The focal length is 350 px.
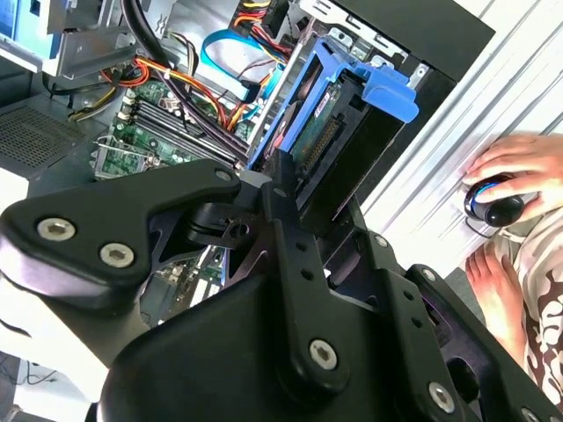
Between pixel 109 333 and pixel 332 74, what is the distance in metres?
0.117

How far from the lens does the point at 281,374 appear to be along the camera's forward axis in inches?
2.46

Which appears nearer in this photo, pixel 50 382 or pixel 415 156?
pixel 415 156

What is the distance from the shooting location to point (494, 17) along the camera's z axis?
1.186 feet

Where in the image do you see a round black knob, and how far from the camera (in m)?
[494,205], 0.411 m

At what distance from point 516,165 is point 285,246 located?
1.334 ft

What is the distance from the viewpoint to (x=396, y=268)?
114 millimetres

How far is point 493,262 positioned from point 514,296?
69mm

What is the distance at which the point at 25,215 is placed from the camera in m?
0.065

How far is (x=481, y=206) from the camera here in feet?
1.401

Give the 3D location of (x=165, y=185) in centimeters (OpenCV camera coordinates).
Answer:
(-3.1, -0.6, 9.3)

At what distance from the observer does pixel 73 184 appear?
1.342 feet

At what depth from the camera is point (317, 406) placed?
61 mm

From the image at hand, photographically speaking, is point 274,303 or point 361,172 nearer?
point 274,303

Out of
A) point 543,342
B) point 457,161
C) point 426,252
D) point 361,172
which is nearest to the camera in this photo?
point 361,172

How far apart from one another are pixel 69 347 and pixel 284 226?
0.183ft

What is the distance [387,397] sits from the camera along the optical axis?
6.9 centimetres

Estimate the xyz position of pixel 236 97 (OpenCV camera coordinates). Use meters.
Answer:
(-0.052, -0.132, 0.411)
